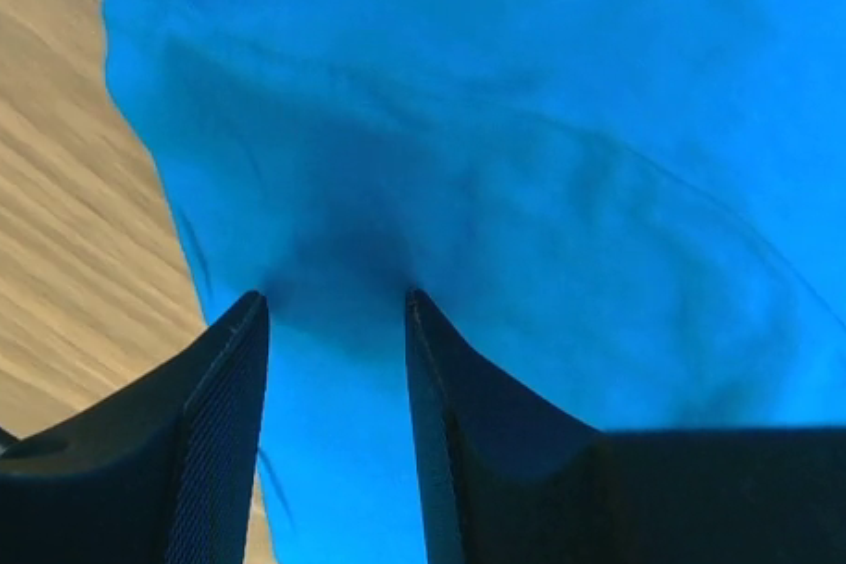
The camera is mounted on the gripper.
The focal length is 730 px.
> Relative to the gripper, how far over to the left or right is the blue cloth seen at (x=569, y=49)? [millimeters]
About 40 mm to the right.
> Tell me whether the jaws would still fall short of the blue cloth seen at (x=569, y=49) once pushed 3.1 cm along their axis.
no
